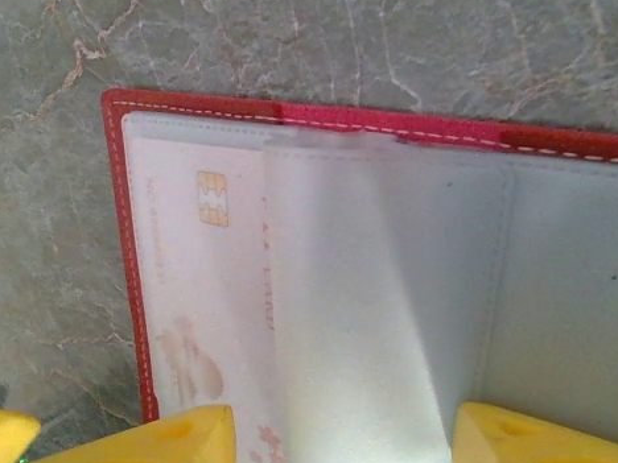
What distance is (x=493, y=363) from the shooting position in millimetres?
85

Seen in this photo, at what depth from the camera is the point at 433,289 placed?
8.6 cm

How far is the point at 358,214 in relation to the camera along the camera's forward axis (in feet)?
0.29

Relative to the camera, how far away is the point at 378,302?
3.59 inches

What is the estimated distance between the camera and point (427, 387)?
92mm

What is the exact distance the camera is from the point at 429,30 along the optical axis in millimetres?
79

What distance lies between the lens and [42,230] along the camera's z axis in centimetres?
18.9

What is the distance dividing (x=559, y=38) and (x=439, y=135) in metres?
0.02

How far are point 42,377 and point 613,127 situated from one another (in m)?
0.24

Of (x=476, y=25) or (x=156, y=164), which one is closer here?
(x=476, y=25)

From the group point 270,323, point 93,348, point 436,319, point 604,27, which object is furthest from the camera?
point 93,348

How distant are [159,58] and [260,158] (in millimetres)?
41

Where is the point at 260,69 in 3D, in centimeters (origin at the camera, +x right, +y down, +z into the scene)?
(-0.9, -3.2, 10.3)

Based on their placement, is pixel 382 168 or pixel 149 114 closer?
pixel 382 168

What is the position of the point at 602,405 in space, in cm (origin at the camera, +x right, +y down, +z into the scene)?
(4.6, 2.7, 7.7)

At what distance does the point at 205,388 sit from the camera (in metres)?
0.13

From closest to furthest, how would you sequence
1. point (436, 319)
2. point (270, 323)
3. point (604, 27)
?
point (604, 27) → point (436, 319) → point (270, 323)

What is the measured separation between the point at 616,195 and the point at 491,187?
0.02m

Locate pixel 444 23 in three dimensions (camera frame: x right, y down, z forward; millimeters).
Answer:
(21, -32, 77)

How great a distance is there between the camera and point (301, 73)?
9.7 centimetres

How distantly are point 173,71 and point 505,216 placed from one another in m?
0.08

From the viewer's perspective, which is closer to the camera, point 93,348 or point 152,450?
point 152,450

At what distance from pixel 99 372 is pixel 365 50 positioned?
16.1 cm
